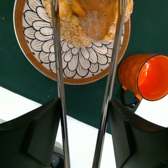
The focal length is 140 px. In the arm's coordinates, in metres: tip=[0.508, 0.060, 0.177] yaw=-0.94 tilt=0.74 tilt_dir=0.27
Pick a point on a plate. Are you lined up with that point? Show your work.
Plate: pixel (79, 67)
Where the gripper would land if lowered vertically: (67, 81)
Error right in the picture ~ 0.027 m
Error up in the picture ~ 0.024 m
Picture right, in the arm's axes = (cos(yaw), sin(yaw)) = (cos(-0.94), sin(-0.94)) = (0.590, -0.808)
Picture up, in the arm's axes = (-sin(yaw), cos(yaw)) = (0.808, 0.590)
Move = error right * picture right + error up * picture up = 0.027 * (0.590, -0.808) + 0.024 * (0.808, 0.590) = (0.035, -0.008) m
New position = tip + move = (0.508, 0.060) + (0.035, -0.008) = (0.543, 0.052) m
Length of the move = sqrt(0.035**2 + (-0.008)**2) = 0.036 m
Lined up (within 0.02 m)? 0.036 >= 0.02, so no
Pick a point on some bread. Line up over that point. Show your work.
Bread: pixel (90, 20)
Where the gripper would land if lowered vertically: (67, 81)
Error right in the picture ~ 0.016 m
Error up in the picture ~ 0.090 m
Picture right, in the arm's axes = (cos(yaw), sin(yaw)) = (cos(-0.94), sin(-0.94)) = (0.590, -0.808)
Picture up, in the arm's axes = (-sin(yaw), cos(yaw)) = (0.808, 0.590)
Move = error right * picture right + error up * picture up = 0.016 * (0.590, -0.808) + 0.090 * (0.808, 0.590) = (0.082, 0.040) m
New position = tip + move = (0.508, 0.060) + (0.082, 0.040) = (0.590, 0.100) m
Length of the move = sqrt(0.082**2 + 0.040**2) = 0.091 m
Already lined up (within 0.02 m)? 0.091 >= 0.02, so no
